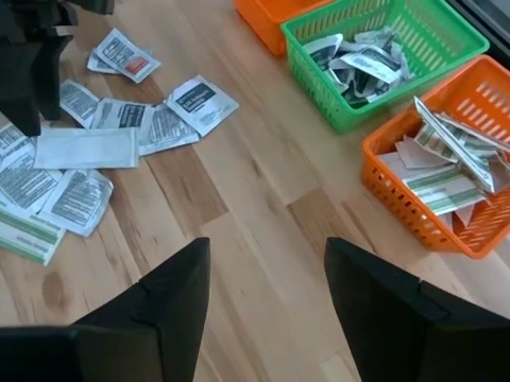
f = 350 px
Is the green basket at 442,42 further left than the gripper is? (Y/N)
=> N
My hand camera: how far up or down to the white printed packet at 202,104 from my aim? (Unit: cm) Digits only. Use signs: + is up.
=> +1.7
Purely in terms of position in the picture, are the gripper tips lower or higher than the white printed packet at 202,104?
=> lower
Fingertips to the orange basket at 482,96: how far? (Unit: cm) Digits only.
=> 30.2
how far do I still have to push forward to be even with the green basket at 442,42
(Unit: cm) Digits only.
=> 26.1
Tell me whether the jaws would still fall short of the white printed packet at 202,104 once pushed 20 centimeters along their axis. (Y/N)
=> Y
